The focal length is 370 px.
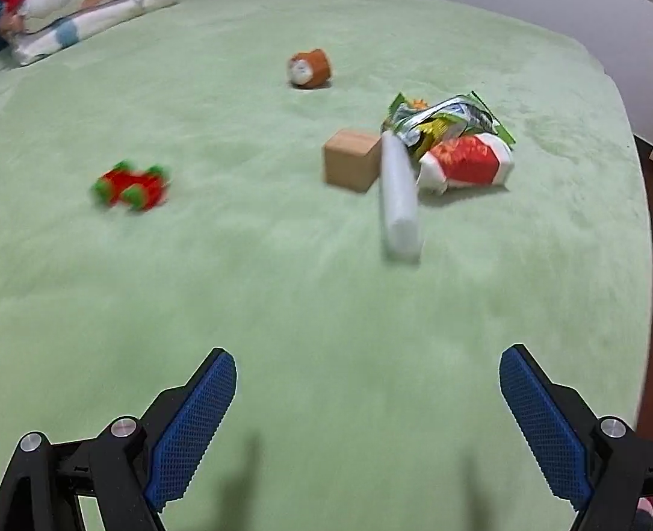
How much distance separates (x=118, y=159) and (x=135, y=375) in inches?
9.05

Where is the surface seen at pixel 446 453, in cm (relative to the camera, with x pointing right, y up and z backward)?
(5.2, -8.6, -14.7)

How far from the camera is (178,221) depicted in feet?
0.797

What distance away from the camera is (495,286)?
21.1 cm

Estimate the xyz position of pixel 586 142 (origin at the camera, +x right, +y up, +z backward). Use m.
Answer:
(0.312, 0.150, -0.353)

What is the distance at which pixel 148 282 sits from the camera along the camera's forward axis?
20.7cm

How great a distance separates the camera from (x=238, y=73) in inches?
17.77

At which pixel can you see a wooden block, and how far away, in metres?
(350, 159), 0.258 metres

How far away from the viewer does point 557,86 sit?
49.4 cm

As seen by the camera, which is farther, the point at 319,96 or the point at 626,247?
the point at 319,96

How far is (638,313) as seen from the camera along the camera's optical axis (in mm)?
201

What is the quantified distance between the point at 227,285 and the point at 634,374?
0.870 ft

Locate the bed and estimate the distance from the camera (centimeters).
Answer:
[307, 286], 20.8 centimeters

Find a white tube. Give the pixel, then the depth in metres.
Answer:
(398, 198), 0.216 metres

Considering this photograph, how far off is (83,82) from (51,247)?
469 mm

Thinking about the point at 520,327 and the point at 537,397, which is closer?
the point at 537,397

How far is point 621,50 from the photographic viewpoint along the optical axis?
47.19 inches

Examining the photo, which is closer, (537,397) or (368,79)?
(537,397)

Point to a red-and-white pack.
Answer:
(466, 162)

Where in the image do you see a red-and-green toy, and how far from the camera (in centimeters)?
(130, 186), 25.1 centimeters

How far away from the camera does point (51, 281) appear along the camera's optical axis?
204mm

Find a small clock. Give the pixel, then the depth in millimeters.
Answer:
(309,69), 403 millimeters

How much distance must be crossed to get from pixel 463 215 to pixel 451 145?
53mm
